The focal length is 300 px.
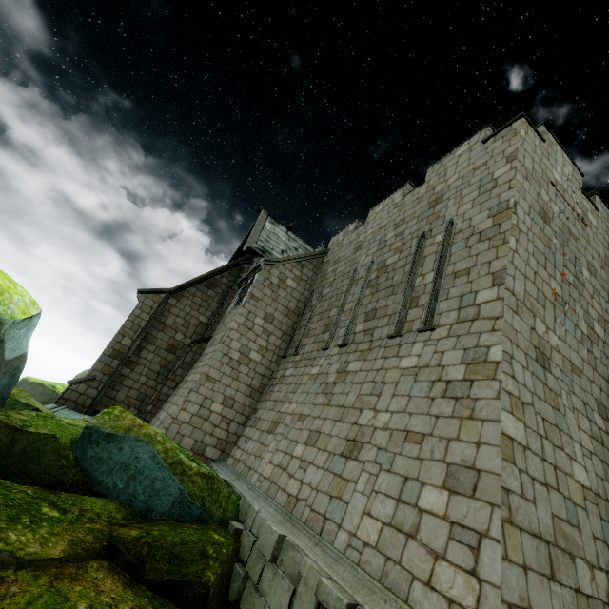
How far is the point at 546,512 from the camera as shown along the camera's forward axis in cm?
399

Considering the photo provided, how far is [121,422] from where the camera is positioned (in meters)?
7.02

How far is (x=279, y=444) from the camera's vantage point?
8.40m

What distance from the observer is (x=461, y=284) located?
268 inches

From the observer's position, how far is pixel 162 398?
45.6 ft

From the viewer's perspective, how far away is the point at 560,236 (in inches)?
303

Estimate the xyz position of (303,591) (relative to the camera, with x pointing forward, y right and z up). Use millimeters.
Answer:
(4410, -21, -4155)

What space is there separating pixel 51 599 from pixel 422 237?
404 inches

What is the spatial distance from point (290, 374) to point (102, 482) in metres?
6.25

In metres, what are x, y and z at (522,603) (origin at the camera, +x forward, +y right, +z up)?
(3.17, 2.27, -3.12)

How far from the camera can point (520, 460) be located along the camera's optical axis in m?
4.11

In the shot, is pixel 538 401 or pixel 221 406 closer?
pixel 538 401

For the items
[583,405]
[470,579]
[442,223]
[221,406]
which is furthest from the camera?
[221,406]

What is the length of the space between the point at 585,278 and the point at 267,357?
10712 mm

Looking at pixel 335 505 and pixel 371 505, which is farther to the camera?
pixel 335 505

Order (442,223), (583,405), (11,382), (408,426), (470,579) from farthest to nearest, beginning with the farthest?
(442,223)
(11,382)
(583,405)
(408,426)
(470,579)

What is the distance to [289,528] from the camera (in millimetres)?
5594

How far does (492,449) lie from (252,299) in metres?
10.7

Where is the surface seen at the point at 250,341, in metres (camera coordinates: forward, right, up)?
(12.91, -2.28, -1.55)

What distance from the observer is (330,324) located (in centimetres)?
1118

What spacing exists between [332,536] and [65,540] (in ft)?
13.0

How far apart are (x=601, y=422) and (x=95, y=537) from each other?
9566 mm

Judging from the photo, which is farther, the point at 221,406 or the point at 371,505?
the point at 221,406
